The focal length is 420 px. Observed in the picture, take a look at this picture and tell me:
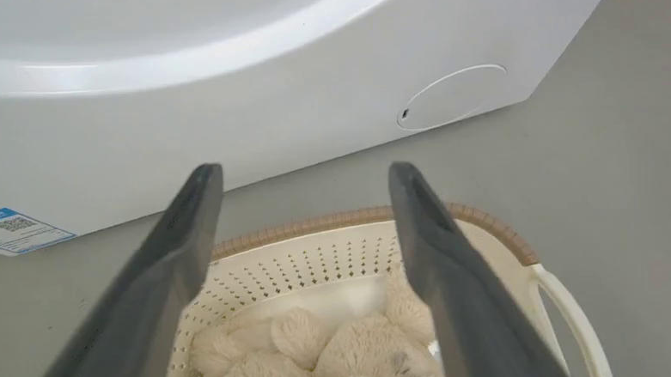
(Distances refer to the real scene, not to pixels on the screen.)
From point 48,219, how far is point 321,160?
0.273 m

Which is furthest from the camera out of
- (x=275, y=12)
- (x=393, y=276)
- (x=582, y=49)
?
(x=582, y=49)

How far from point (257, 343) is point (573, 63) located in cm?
49.9

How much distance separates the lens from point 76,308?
0.447 meters

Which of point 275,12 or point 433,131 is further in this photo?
point 433,131

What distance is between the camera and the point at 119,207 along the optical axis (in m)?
0.410

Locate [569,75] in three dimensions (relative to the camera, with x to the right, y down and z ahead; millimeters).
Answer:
(292, -142, 529)

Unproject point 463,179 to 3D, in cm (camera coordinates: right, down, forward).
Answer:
(14.2, -1.0, 48.6)

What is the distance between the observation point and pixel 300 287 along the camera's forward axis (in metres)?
0.409

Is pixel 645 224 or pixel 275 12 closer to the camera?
pixel 275 12

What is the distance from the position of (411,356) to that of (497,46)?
0.852ft

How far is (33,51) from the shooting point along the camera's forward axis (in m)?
0.229

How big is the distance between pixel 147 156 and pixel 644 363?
490 millimetres

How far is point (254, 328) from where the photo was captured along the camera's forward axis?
381 millimetres

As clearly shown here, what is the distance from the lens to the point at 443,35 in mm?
314

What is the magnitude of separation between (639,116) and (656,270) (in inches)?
7.23

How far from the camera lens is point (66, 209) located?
37.7 centimetres

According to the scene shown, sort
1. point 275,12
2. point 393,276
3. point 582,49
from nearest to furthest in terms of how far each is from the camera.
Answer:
point 275,12
point 393,276
point 582,49

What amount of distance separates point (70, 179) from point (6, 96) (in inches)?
4.50

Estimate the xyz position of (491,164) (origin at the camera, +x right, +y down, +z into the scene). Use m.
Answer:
(0.176, -0.028, 0.492)

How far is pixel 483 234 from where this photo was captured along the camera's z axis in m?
0.319

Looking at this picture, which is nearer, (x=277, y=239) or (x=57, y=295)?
(x=277, y=239)

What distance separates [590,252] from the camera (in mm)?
453
